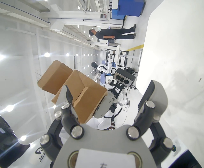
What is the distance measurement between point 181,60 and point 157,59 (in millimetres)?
165

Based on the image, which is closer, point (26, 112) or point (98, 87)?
point (98, 87)

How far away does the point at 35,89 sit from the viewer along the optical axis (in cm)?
372.2

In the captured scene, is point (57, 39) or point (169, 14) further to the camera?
point (57, 39)

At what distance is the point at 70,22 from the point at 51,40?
1497 mm

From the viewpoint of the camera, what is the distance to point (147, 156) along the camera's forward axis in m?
0.045

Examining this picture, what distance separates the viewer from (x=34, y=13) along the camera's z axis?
316.6 cm

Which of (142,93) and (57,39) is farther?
(57,39)

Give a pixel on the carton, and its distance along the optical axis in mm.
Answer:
(89, 98), 151 mm

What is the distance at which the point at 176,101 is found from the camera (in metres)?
0.292

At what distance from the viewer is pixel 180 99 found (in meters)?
0.275

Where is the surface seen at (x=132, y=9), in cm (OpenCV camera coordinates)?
(95.0, -257.5, 268.3)

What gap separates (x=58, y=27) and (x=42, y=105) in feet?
14.218

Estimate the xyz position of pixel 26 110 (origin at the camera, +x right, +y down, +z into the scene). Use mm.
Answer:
(-3783, 1419, 3309)

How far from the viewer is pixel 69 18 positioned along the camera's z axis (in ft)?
13.073

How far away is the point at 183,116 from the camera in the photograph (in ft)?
0.833

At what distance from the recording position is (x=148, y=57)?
547 mm

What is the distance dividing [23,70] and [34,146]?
14.659ft
